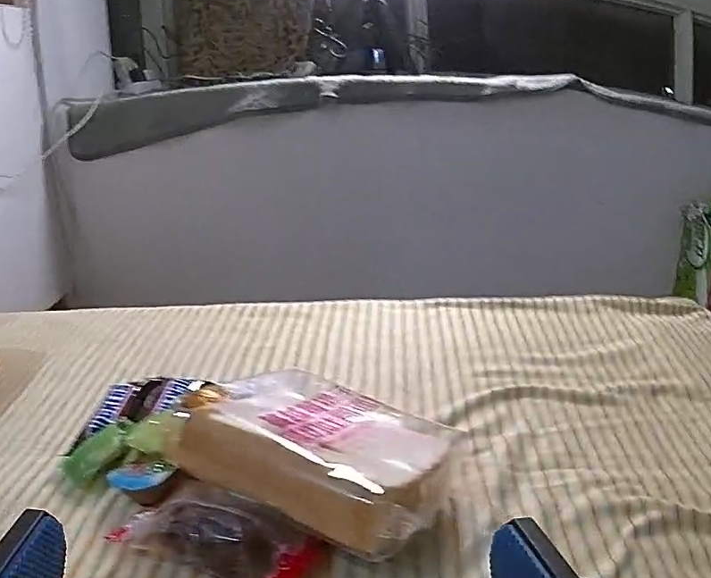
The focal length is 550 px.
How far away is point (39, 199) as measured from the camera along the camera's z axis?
2.529 ft

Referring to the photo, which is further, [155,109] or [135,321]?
[155,109]

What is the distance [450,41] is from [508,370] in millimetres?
1332

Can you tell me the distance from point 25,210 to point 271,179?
38.6 centimetres

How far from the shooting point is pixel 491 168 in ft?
2.70

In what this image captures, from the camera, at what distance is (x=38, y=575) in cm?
7.8

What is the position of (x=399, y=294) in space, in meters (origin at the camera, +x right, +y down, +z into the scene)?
(0.072, 0.008, 0.897)

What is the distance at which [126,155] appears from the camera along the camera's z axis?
31.67 inches

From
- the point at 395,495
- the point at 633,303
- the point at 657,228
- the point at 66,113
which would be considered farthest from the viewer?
the point at 657,228

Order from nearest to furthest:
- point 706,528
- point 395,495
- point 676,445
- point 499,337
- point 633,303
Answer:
point 395,495 → point 706,528 → point 676,445 → point 499,337 → point 633,303

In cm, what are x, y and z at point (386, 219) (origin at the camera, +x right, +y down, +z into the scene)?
(4.9, -10.8, 85.1)

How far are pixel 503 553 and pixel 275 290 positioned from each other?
81.0 cm

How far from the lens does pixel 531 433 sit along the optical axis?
29.0 cm

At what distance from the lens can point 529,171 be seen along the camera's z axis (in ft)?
2.70

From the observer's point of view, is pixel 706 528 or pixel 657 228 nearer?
pixel 706 528

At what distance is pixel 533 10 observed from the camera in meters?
1.40

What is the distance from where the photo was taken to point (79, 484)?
24.1 centimetres

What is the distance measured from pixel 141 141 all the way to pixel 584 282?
0.76m

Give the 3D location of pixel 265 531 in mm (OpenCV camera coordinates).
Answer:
(-34, 94, 197)

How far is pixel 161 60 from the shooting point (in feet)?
4.44

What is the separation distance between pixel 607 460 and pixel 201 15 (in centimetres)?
146.0

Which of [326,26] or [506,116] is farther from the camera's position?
[326,26]

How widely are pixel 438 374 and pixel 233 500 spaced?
0.18 m
